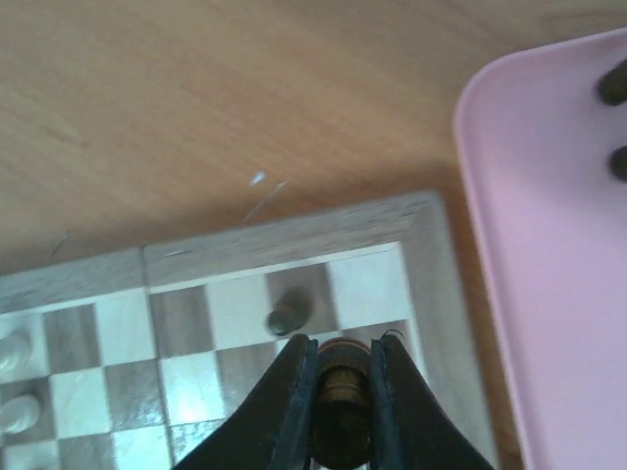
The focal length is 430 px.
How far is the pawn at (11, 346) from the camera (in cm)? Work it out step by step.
True size ≈ 1.7 cm
Opposite edges: (11, 333), (11, 369)
Size in pixels = 369 - 333 = 36 px
Depth = focal length · true size / size in pixels = 430 · 1.7 / 36 = 20.3 cm
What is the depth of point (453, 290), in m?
0.18
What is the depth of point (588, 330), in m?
0.20
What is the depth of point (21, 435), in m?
0.21
